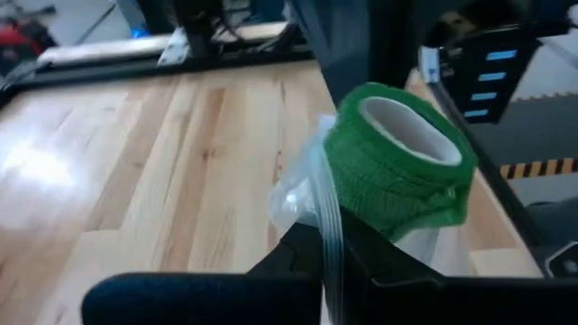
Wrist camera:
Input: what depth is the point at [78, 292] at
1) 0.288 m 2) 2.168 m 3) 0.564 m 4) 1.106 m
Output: 1
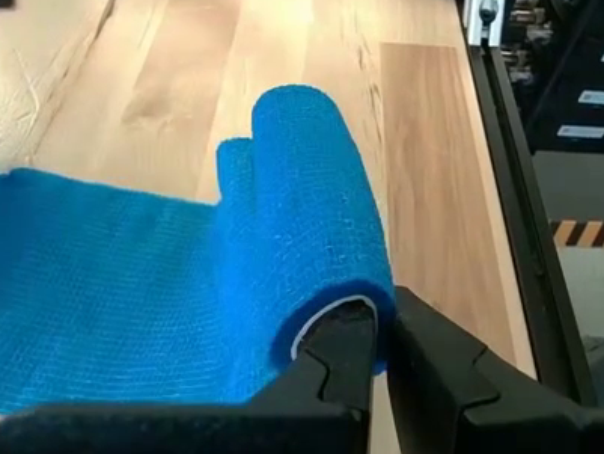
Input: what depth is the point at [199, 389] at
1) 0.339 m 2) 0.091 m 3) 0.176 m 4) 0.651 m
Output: 3
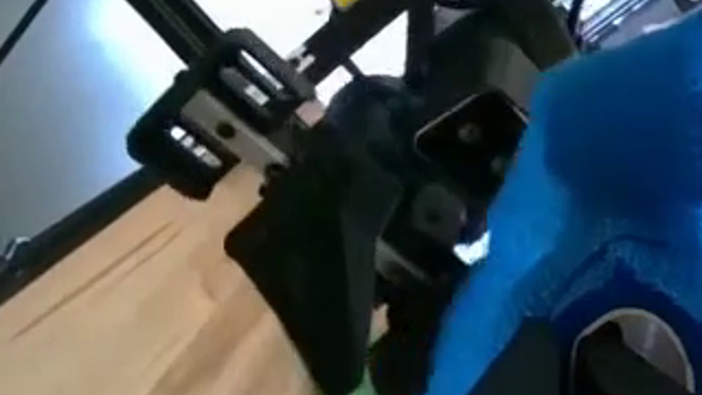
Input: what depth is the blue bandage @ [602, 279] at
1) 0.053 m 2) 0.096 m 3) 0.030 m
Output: 2
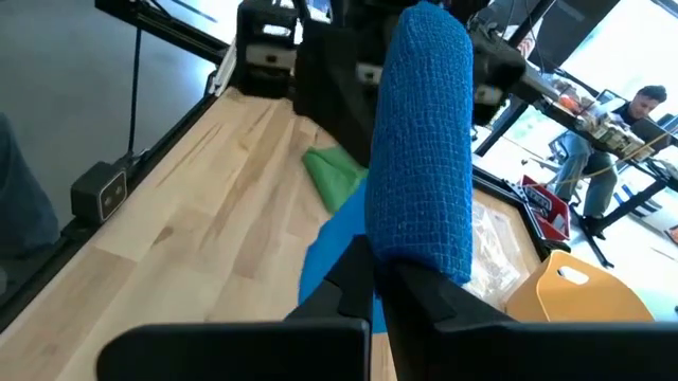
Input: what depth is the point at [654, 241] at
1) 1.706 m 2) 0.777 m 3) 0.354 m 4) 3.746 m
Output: 4
